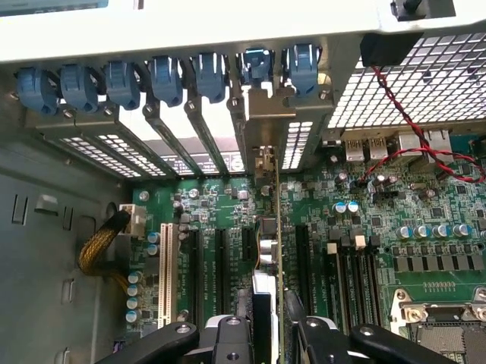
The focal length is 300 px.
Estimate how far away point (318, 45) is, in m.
0.124
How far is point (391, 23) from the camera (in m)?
0.097
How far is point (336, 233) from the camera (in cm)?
22.4
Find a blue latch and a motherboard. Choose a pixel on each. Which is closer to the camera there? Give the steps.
Blue latch: at (36, 91), depth ≈ 13.2 cm
Motherboard: at (383, 252), depth ≈ 22.2 cm
Depths: 13.2 < 22.2
Answer: blue latch
